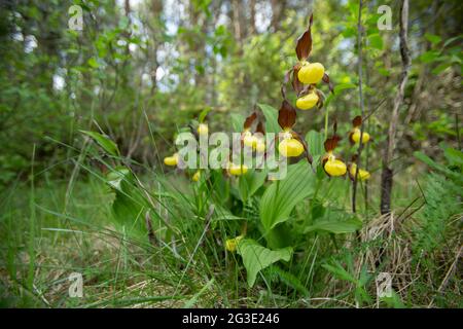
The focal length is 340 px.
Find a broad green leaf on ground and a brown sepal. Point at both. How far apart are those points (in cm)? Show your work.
Broad green leaf on ground: at (286, 194), depth ≈ 46.7 cm
Brown sepal: at (305, 42), depth ≈ 42.2 cm
Gap in the image plane ≈ 19.2 cm
Depth gap = 46.7 - 42.2 = 4.5 cm
Total distance = √(gap in the image plane² + depth gap²) = √(19.2² + 4.5²) = 19.7 cm
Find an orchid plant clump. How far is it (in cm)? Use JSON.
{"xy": [297, 172], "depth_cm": 48.0}
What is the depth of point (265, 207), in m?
0.462
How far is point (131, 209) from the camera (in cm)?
51.6
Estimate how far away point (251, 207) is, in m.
0.513
